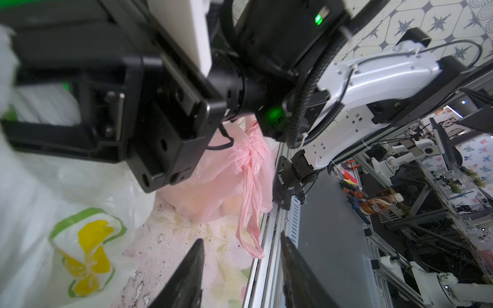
I need the approach-axis distance from the fingertips to the pink bag at (221, 175). Reply in plain English.
Answer: Looking down the gripper's axis, the fingertips are behind the pink bag at (221, 175) by 168 millimetres.
I need the approach-axis distance from the fingertips to the knot at (248, 153). Reply in plain English.
Answer: Looking down the gripper's axis, the fingertips are behind the knot at (248, 153) by 183 millimetres.
Does the extended centerline of the gripper come within 40 millimetres of the pink bag at (221, 175)? Answer yes or no.
Answer: no
How far must I translate sideways so my jaws align with the knot at (248, 153)? Reply in plain English.
Answer: In the left-right direction, the knot at (248, 153) is displaced from the claw by 9 millimetres to the right.
